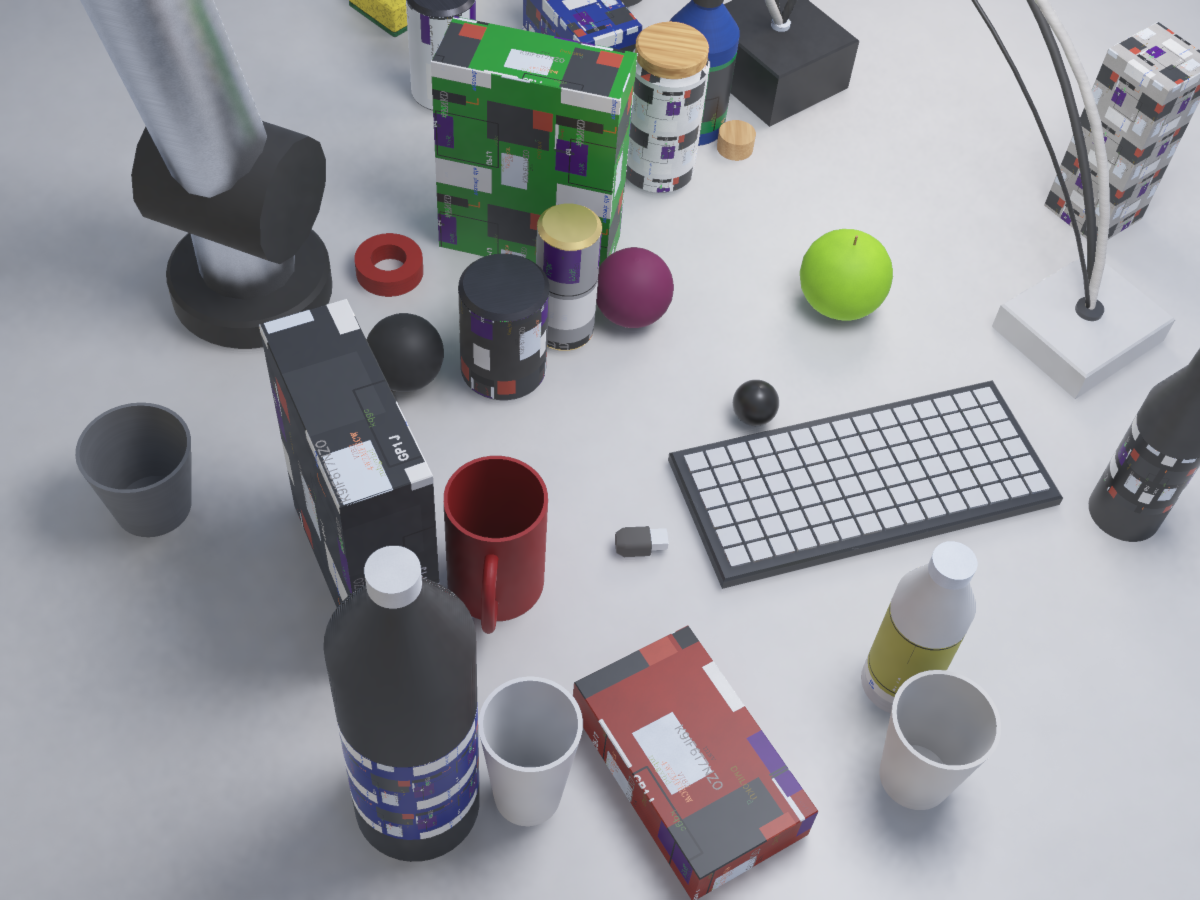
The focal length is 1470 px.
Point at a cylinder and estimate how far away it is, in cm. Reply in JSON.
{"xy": [736, 140], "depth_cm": 143.9}
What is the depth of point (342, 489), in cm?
92.6
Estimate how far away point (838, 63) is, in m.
1.481
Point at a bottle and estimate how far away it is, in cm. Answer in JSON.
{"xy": [406, 708], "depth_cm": 82.7}
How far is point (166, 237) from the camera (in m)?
1.348
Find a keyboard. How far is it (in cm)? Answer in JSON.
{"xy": [860, 482], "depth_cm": 121.0}
